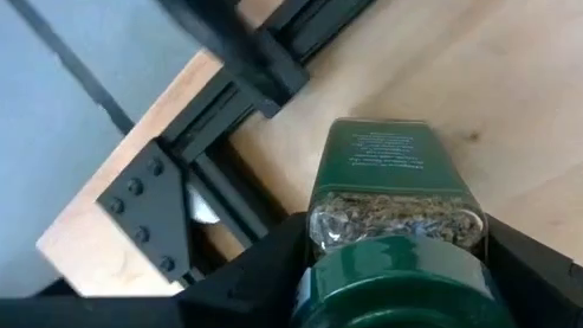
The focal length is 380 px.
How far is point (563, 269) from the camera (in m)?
0.07
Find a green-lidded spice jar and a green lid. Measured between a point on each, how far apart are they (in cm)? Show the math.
Green-lidded spice jar: pixel (392, 191), depth ~ 9.0 cm
Green lid: pixel (402, 313), depth ~ 6.3 cm
Offset in the image plane ~ 1.8 cm
Depth offset = 9.0 - 6.3 = 2.7 cm
Straight-line distance = sqrt(offset in the image plane**2 + depth offset**2) = sqrt(1.8**2 + 2.7**2) = 3.2 cm
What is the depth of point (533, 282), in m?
0.07
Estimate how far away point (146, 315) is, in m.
0.04
